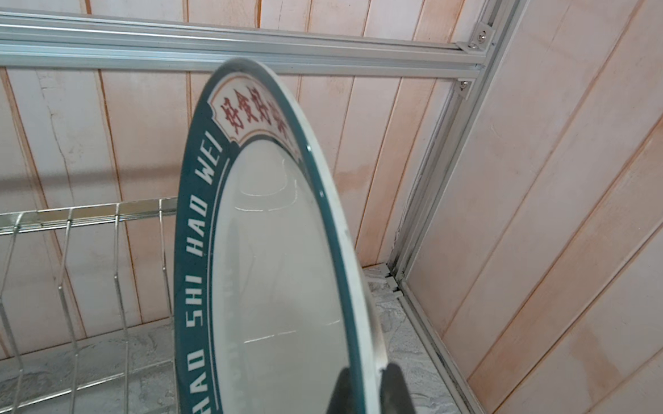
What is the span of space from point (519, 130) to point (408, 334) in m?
0.335

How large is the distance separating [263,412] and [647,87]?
1.340 feet

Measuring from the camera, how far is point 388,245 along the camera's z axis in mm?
701

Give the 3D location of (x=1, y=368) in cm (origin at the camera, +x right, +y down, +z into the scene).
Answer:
(-37.2, 17.0, 49.2)

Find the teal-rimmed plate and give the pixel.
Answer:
(273,278)

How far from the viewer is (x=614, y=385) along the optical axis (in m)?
0.407

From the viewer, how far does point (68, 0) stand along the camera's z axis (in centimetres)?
31.7

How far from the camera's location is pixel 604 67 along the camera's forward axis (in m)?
0.358

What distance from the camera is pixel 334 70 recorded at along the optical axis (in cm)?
39.5

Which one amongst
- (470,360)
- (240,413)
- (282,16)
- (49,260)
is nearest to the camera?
(240,413)

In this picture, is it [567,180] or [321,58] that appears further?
[567,180]

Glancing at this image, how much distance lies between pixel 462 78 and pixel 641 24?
18.7cm

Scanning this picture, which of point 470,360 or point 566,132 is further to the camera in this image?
point 470,360

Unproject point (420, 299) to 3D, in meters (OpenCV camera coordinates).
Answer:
(0.166, 0.156, 0.705)

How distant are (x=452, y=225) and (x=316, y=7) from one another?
37.4cm

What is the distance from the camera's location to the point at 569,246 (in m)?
0.428

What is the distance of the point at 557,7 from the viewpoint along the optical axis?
15.29 inches

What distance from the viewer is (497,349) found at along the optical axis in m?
0.554
